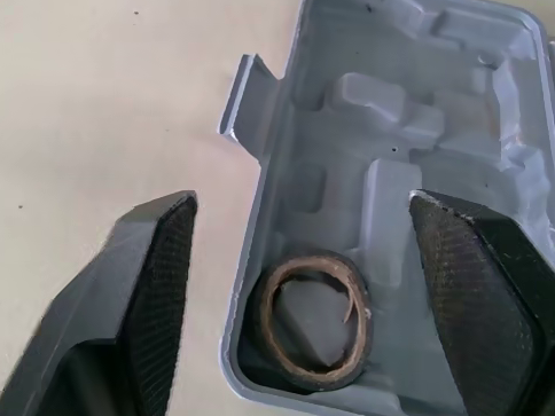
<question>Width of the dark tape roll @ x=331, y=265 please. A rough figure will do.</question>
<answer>The width of the dark tape roll @ x=331, y=265 is 4cm.</answer>
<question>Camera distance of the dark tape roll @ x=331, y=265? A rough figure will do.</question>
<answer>The dark tape roll @ x=331, y=265 sits 16cm from the camera.</answer>
